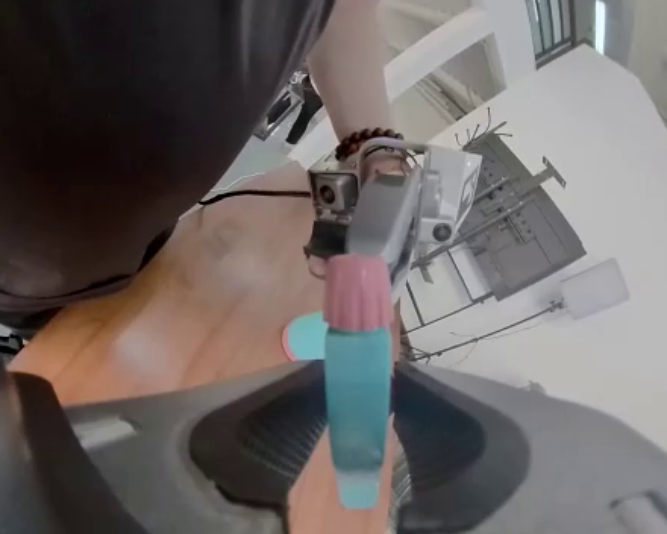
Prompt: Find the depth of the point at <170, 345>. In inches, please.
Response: ~10.0 inches

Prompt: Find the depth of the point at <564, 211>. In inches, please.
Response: ~43.8 inches

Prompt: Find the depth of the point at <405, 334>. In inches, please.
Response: ~71.9 inches

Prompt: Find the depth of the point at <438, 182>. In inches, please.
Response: ~6.6 inches

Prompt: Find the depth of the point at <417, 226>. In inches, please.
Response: ~7.1 inches

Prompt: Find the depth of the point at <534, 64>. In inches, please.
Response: ~49.0 inches

